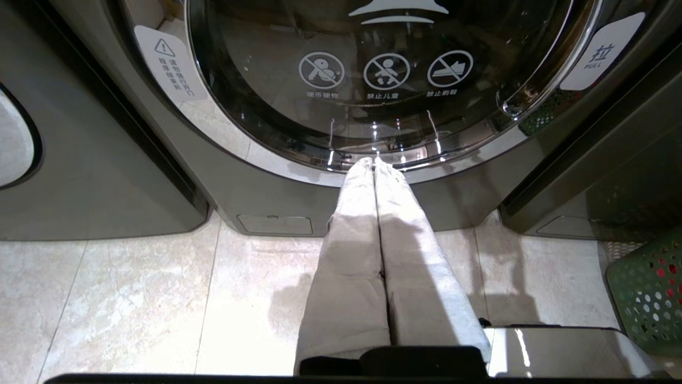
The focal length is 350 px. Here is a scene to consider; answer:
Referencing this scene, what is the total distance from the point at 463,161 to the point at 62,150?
65.6 centimetres

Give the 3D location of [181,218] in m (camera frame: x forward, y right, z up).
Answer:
(0.813, -0.381, -0.052)

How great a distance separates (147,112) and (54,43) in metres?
0.12

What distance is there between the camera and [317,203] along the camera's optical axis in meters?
0.71

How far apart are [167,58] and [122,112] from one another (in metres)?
0.19

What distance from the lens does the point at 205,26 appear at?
36.0 centimetres

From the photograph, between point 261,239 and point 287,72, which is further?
point 261,239

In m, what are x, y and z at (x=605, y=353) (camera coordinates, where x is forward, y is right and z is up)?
(0.550, 0.419, -0.252)

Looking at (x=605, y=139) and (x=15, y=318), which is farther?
(x=15, y=318)

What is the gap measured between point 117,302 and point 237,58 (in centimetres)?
71.2

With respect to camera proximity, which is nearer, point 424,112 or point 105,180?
point 424,112

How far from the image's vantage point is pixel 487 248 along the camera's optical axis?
0.90 metres

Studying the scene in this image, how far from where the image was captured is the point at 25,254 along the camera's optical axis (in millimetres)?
856

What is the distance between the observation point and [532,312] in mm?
826

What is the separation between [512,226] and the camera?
0.90 meters

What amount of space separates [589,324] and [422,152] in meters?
0.64

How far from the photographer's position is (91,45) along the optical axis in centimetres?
38.9

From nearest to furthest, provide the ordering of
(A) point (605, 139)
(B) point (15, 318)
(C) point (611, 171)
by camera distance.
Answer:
(A) point (605, 139)
(C) point (611, 171)
(B) point (15, 318)

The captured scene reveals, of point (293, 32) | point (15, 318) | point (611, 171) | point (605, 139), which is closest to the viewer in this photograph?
point (293, 32)

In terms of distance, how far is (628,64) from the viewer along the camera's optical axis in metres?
0.44

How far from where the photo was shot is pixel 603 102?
0.51 m

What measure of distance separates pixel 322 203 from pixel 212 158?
0.24m

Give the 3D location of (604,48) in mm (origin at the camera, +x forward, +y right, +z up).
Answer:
(397, 301, 170)
